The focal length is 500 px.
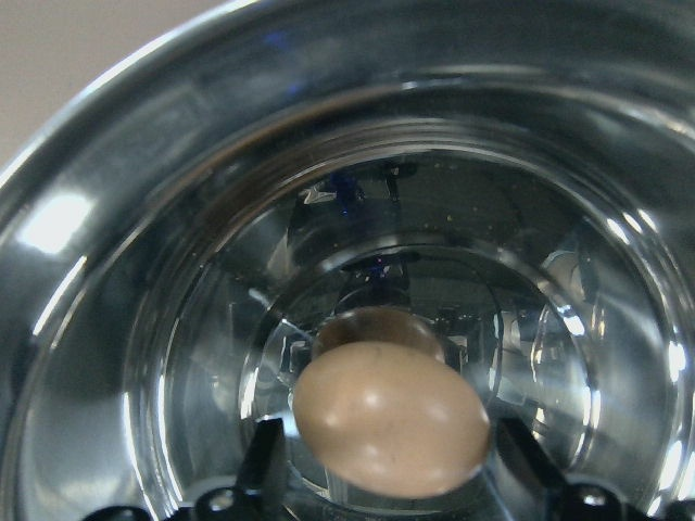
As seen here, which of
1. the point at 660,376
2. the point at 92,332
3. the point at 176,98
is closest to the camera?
the point at 176,98

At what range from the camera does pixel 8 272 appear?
9.5cm

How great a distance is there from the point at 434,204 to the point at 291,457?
0.109m

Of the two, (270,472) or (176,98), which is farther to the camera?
(270,472)

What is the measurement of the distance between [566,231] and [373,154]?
7.2 cm

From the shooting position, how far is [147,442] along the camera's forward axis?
0.528 feet

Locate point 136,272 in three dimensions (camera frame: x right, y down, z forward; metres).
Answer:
(-0.056, 0.003, 0.130)

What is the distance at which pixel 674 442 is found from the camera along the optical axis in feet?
0.575

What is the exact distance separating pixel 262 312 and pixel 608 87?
0.126m

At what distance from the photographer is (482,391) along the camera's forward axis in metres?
0.190

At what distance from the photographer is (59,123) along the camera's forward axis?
88 mm

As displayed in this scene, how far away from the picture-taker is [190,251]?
146mm

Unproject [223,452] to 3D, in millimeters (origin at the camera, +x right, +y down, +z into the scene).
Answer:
(-46, 69, 180)

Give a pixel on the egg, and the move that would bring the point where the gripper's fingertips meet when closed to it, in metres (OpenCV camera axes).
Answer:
(391, 418), offset (-0.001, -0.016, -0.028)

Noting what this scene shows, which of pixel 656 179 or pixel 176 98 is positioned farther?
pixel 656 179

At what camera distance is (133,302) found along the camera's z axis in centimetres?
13.6

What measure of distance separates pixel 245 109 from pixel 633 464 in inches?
7.11

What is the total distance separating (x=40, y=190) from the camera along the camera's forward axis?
94 mm
